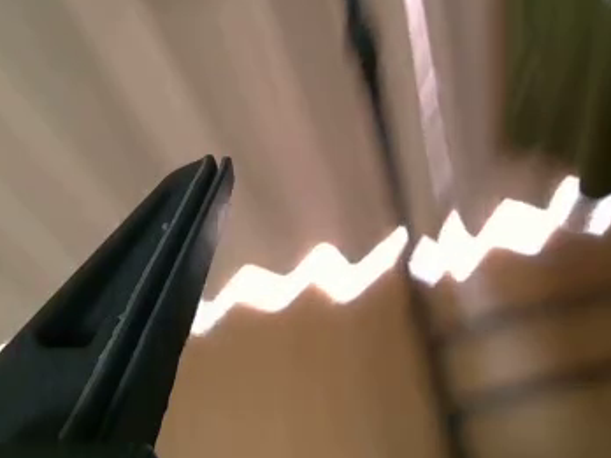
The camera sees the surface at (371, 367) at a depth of 115.8 cm.
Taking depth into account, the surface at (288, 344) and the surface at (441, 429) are 37.3 cm apart.
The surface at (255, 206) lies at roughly 107.5 cm from the camera.
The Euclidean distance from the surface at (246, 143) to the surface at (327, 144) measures 13.2 cm.
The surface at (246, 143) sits 95.6 cm from the camera.
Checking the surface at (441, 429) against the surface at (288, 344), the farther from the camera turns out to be the surface at (288, 344).
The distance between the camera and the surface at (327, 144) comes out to 96.0 cm.
